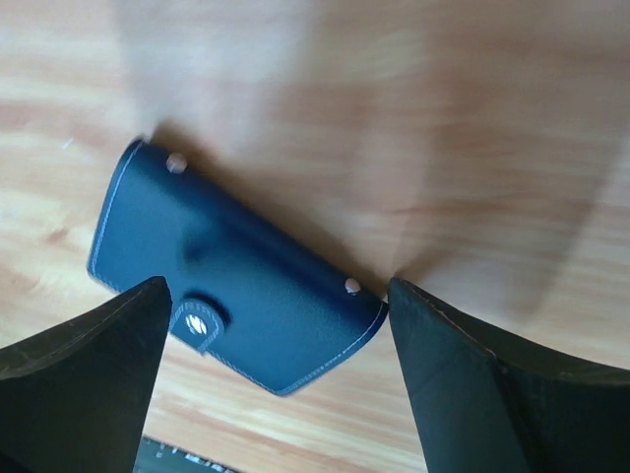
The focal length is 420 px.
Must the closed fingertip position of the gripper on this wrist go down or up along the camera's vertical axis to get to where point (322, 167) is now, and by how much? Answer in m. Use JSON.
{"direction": "up", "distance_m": 0.039}

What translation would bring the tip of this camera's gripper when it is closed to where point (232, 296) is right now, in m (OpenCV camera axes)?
(-0.014, 0.005, 0.006)

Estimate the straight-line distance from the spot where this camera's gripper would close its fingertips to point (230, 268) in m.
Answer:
0.014

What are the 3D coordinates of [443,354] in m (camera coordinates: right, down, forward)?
(0.029, 0.026, 0.097)

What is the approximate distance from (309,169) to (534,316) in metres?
0.087

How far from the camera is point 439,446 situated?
0.330 feet

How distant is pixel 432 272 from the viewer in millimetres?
144

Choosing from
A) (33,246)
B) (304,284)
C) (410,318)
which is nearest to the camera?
(410,318)

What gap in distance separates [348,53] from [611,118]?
63mm

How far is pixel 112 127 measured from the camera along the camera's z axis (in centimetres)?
14.6

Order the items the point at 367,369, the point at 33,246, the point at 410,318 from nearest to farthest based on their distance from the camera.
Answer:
the point at 410,318 → the point at 367,369 → the point at 33,246

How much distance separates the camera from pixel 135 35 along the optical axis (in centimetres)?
12.2

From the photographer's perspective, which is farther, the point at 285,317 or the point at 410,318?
the point at 285,317

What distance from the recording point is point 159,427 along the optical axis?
0.307 m

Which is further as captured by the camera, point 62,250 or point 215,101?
point 62,250

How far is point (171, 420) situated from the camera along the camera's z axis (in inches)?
11.54

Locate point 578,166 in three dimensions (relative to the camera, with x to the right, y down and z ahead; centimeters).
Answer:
(6.5, -1.8, 11.0)

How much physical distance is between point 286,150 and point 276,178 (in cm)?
1.2

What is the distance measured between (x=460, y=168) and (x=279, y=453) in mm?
227

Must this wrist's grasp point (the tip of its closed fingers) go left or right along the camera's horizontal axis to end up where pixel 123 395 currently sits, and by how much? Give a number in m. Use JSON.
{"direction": "left", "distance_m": 0.028}

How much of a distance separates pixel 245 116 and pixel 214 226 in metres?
0.039

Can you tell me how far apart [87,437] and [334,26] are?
4.20 inches

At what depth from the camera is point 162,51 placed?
0.123 meters

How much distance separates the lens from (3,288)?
9.90 inches

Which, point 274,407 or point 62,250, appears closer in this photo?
point 62,250

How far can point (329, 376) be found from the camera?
19.9 cm

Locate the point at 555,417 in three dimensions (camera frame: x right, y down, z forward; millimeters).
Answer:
(32, 24, 58)
